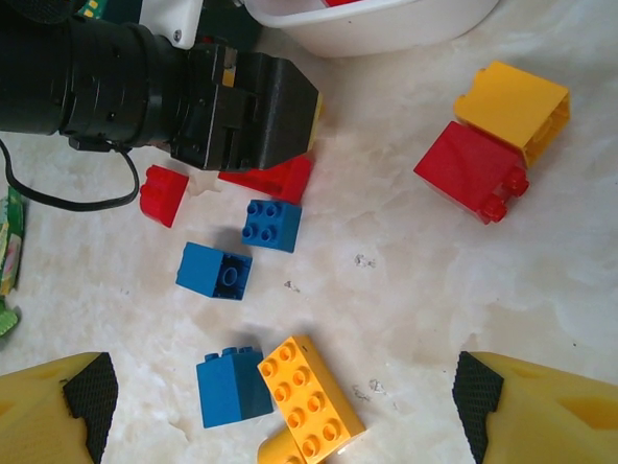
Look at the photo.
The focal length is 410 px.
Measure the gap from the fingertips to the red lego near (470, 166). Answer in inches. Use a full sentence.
Right now, the red lego near (470, 166) is 5.8in from the gripper tips.
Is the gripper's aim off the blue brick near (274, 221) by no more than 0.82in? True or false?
False.
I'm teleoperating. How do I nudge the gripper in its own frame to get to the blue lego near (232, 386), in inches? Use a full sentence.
The move that takes the tool tip to the blue lego near (232, 386), in its own frame, is 1.2in left, 4.9in down and 4.3in forward.
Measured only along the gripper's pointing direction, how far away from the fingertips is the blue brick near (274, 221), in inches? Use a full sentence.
Looking down the gripper's axis, the fingertips are behind the blue brick near (274, 221) by 6.9in.
